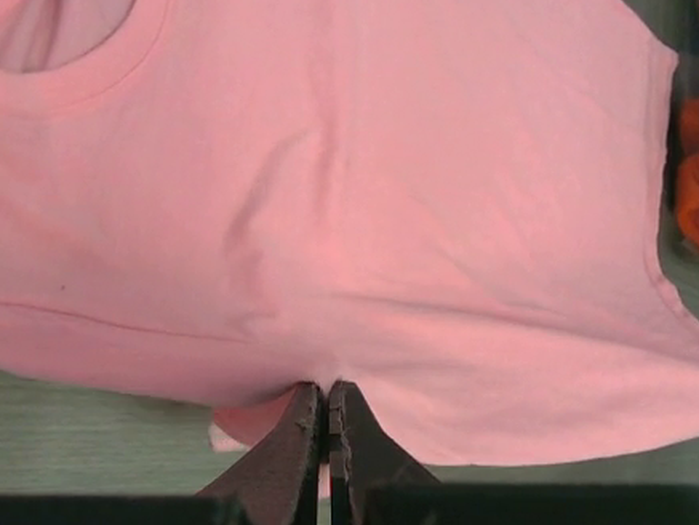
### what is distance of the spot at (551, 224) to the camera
19.9in

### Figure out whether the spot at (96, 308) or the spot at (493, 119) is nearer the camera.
The spot at (96, 308)

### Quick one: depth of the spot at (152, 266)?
11.3in

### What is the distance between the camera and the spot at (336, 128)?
14.6in

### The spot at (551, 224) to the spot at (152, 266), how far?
13.1in

